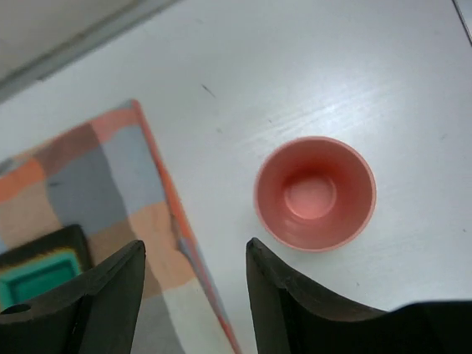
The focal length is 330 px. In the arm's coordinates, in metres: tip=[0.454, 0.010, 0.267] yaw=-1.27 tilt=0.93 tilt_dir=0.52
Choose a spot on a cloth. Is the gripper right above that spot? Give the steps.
Cloth: at (99, 177)
Going straight down, the gripper lands at: (261, 223)
Offset right in the picture: about -0.200 m
Offset up in the picture: about 0.059 m
Picture right, in the arm's axes = (cos(yaw), sin(yaw)) = (cos(-1.27), sin(-1.27)) = (0.296, -0.955)
Picture up, in the arm's axes = (-sin(yaw), cos(yaw)) = (0.955, 0.296)
Move = offset right * picture right + offset up * picture up = -0.200 * (0.296, -0.955) + 0.059 * (0.955, 0.296) = (-0.003, 0.208) m
Target = tip + move = (0.454, 0.010) + (-0.003, 0.208) = (0.451, 0.218) m
Length of the move = sqrt((-0.003)^2 + 0.208^2) = 0.208 m
Lined up (within 0.02 m)? 0.208 >= 0.02, so no
